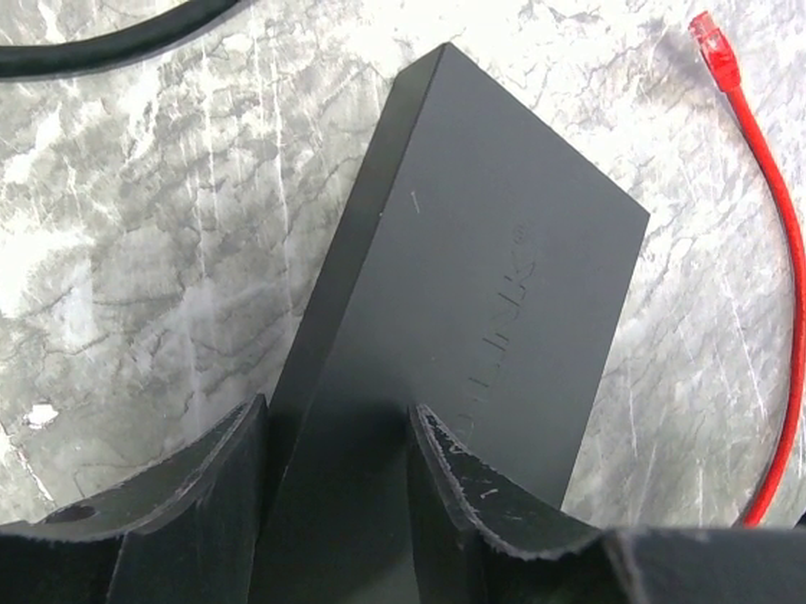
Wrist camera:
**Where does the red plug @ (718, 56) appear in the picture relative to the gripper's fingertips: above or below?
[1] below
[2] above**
2

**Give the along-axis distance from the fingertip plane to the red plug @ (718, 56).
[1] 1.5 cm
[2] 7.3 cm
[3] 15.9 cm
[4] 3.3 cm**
3

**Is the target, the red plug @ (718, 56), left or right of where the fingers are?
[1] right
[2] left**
1

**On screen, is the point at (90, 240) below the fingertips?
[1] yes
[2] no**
2

